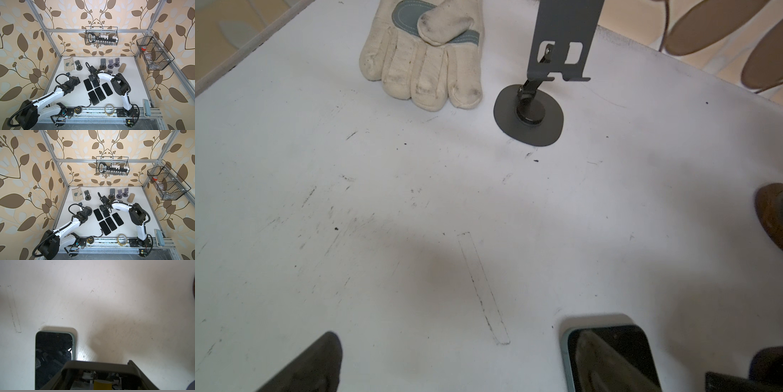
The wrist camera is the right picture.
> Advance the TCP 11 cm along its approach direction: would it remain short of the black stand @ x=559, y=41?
yes
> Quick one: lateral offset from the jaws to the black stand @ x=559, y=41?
right: 88 mm
